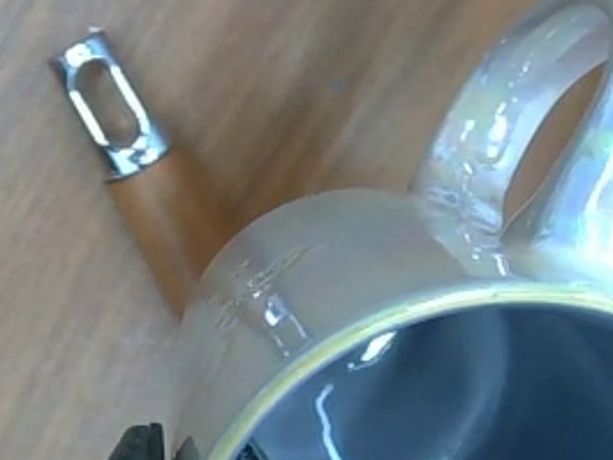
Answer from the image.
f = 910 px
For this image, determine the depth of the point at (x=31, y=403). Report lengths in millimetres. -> 271
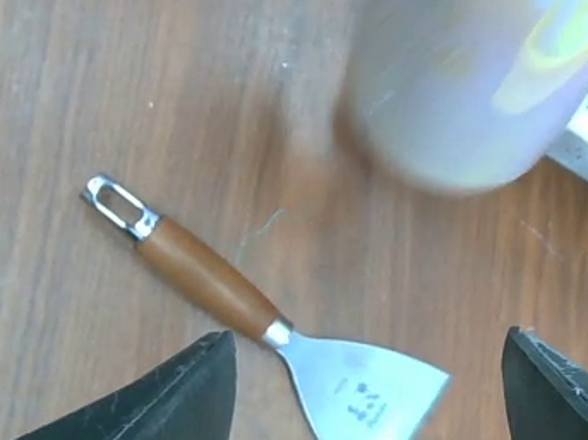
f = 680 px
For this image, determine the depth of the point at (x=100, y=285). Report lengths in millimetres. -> 348
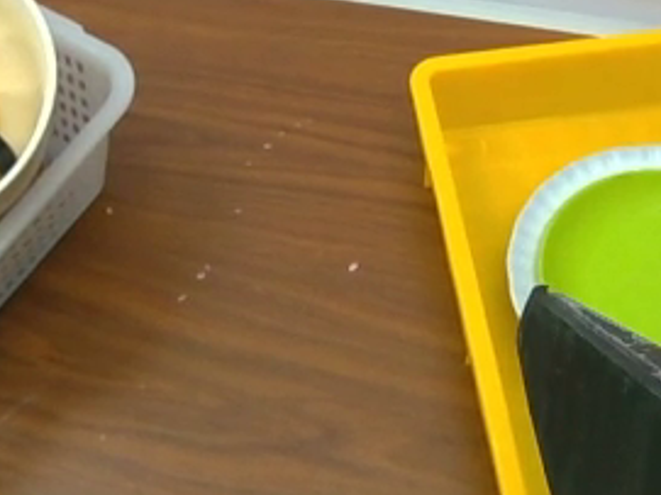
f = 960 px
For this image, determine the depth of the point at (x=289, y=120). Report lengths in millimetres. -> 664
